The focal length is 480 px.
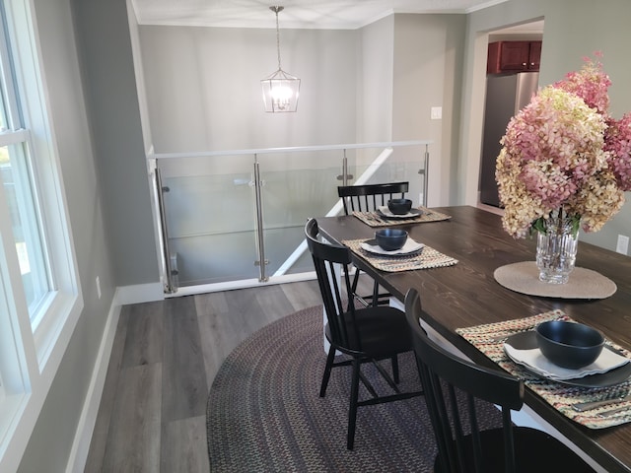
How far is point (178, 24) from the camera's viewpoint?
17.4 feet

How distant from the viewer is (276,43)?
18.6 feet

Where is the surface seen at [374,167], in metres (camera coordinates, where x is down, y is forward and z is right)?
(-0.59, 4.13, 0.50)

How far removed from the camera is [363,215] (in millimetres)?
2594

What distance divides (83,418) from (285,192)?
7.60 feet

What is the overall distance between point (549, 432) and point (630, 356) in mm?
996

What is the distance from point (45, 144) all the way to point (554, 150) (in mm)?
1922

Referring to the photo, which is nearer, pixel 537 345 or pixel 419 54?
pixel 537 345

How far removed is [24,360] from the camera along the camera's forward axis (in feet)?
4.56

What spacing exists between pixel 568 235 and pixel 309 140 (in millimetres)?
4805

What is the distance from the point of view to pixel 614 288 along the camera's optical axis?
149 cm

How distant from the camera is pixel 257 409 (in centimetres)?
228

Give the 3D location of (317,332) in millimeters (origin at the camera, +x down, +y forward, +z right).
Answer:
(599, 3016, 15)

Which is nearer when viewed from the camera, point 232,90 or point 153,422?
point 153,422

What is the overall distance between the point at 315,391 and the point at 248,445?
48 centimetres

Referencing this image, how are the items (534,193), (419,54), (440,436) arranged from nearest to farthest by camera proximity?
(440,436) < (534,193) < (419,54)

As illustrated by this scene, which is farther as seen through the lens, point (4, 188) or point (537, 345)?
point (4, 188)

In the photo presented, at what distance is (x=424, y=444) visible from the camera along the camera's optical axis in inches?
78.9

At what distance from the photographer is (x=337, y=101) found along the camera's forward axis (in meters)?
6.02

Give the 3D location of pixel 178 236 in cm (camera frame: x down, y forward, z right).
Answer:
(0, 372, -105)

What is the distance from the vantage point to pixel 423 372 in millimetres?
1103

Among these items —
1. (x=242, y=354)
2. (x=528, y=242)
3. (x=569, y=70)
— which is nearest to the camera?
(x=528, y=242)

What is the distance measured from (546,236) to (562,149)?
341mm
